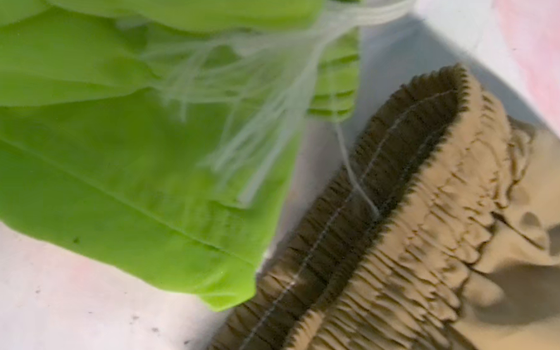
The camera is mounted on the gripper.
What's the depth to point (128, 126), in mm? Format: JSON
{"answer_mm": 122}
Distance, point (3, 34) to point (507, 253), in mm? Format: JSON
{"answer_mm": 176}
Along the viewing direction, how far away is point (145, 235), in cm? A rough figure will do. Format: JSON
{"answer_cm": 12}
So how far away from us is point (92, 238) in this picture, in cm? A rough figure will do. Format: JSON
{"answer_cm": 12}
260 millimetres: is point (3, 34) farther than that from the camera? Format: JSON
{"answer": false}
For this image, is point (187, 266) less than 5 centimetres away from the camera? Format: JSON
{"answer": false}
